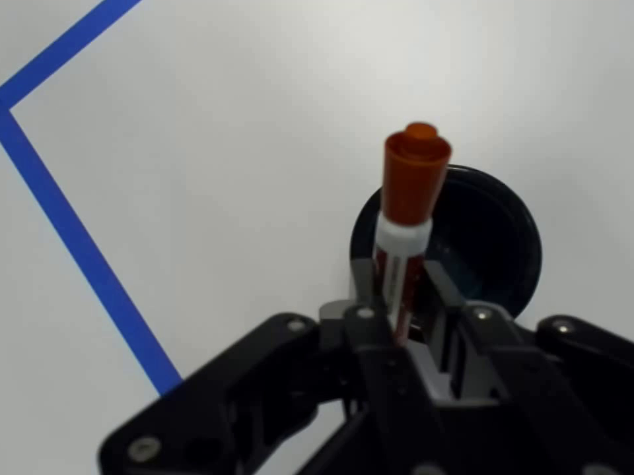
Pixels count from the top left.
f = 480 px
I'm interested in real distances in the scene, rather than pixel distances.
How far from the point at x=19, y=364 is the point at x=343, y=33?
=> About 0.389 meters.
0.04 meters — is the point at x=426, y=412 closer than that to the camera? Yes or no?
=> No.
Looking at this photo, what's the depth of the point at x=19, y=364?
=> About 0.411 meters.
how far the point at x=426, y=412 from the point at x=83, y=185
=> About 0.400 meters.
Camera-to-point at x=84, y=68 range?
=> About 0.419 meters.
